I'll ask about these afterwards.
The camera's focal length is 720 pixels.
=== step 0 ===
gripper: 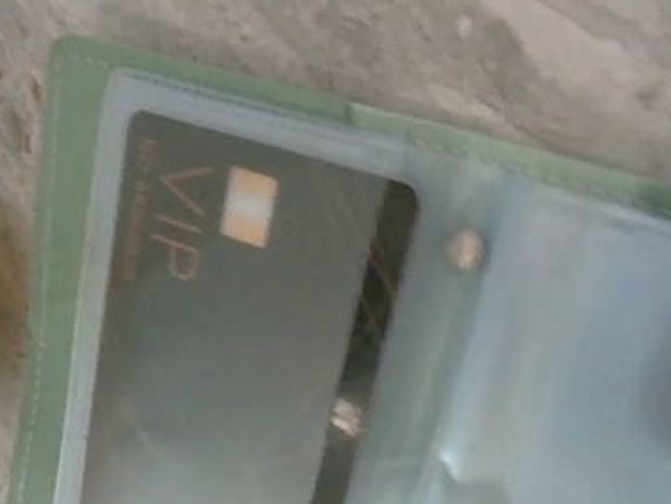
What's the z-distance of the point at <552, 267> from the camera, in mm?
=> 99 mm
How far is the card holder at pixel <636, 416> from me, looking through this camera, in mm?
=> 96 mm
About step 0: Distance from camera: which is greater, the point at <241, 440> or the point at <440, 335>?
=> The point at <241, 440>
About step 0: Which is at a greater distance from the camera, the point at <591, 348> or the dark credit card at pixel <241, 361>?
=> The dark credit card at pixel <241, 361>
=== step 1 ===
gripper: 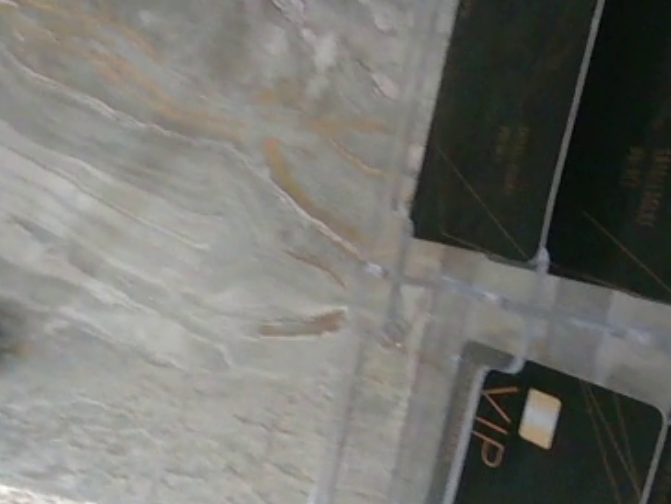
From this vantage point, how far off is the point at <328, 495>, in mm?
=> 197 mm
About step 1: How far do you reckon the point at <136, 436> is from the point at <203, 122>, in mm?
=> 87 mm
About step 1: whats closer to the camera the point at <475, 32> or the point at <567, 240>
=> The point at <567, 240>
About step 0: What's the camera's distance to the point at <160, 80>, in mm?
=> 132 mm
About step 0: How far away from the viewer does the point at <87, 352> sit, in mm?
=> 147 mm
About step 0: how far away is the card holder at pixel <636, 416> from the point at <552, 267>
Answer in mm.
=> 23 mm
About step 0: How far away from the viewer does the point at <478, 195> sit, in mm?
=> 104 mm
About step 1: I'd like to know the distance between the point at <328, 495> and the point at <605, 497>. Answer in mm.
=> 86 mm
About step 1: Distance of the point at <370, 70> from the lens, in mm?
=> 192 mm
